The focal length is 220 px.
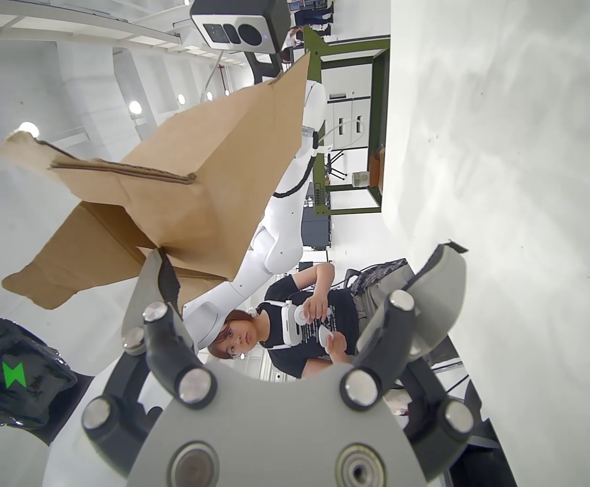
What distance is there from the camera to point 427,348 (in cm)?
7.5

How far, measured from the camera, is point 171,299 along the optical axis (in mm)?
96

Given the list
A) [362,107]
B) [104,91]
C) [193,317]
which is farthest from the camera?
[104,91]

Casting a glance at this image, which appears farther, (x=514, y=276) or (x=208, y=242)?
(x=514, y=276)

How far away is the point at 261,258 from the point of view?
495mm

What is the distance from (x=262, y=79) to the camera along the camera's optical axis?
219 mm

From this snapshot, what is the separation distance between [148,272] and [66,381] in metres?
0.550

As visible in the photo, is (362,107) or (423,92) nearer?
(423,92)

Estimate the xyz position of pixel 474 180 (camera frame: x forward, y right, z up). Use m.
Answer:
(0.224, 0.209, 0.057)

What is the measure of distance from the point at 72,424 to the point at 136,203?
1.469 ft

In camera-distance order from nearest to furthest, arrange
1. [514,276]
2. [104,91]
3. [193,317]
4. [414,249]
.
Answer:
[514,276] < [414,249] < [193,317] < [104,91]

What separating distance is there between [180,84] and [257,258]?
6235mm

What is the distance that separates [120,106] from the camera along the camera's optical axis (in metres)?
4.016

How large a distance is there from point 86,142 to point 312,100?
5.099m

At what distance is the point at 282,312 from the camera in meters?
0.833

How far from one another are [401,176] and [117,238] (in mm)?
461

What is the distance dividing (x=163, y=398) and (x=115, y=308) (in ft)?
15.718

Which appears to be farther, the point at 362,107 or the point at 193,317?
the point at 362,107

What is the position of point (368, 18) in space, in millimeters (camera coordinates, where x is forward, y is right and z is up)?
(2042, 859, 2161)

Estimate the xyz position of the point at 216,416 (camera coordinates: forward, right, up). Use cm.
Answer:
(5.2, -1.6, -4.6)

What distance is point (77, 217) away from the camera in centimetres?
10.9

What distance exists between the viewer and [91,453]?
10.10 inches

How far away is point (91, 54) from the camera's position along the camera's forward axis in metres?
3.530
